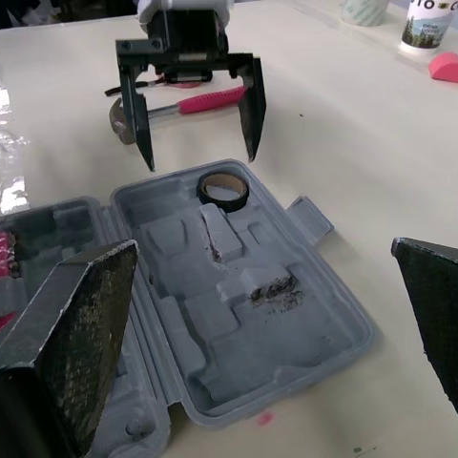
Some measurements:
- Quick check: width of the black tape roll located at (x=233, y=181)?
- About 4.3 centimeters.
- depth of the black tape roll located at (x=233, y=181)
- The camera is 31.4 centimeters from the black tape roll located at (x=233, y=181).
